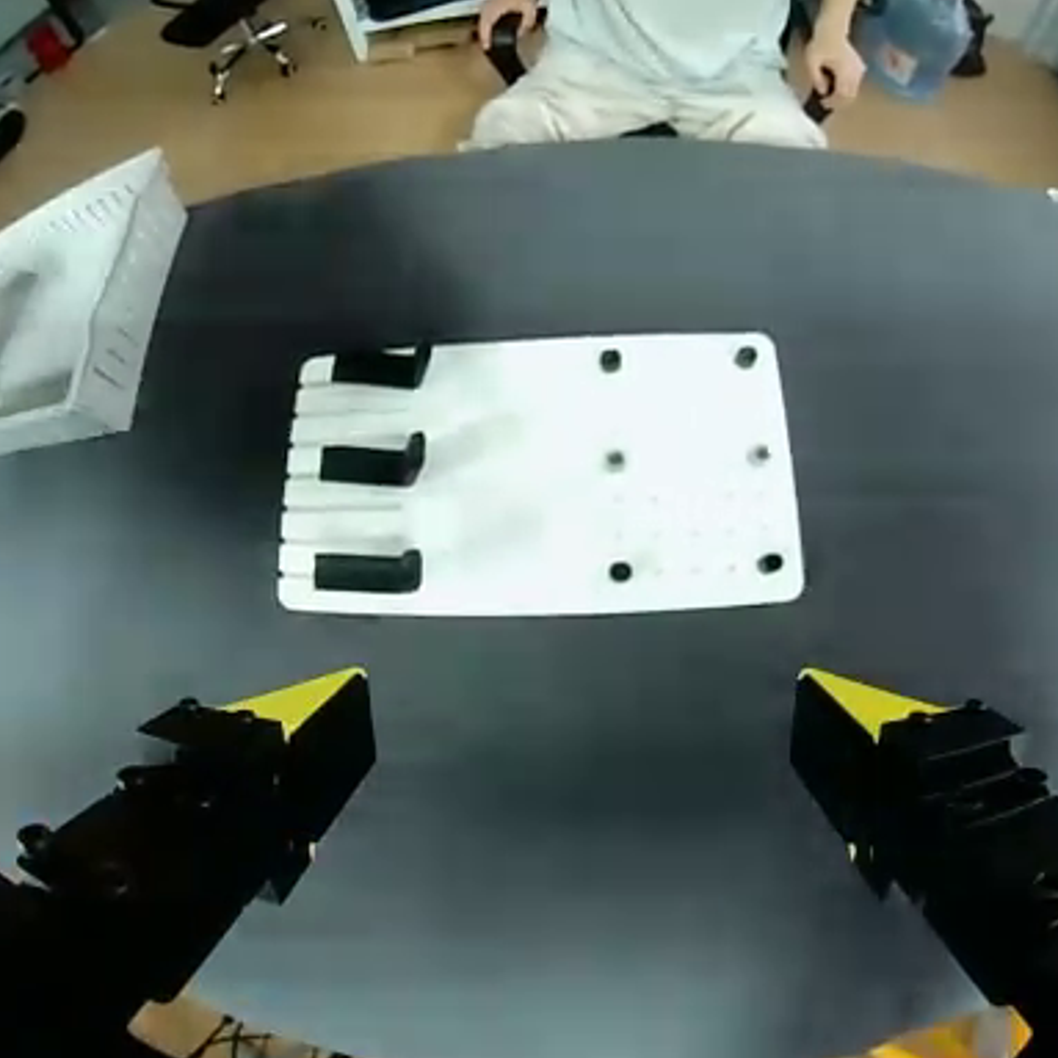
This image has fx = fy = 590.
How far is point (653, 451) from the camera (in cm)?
32.2
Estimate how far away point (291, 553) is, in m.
0.308
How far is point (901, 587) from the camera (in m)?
0.306
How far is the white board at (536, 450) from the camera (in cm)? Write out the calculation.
True size ≈ 15.6 cm
Opposite edges: (532, 342), (543, 613)
Size in the image = √((543 − 532)² + (613 − 342)²) = 271 px
Distance = focal length × true size / size in the image = 590 × 15.6 / 271 = 34.0 cm
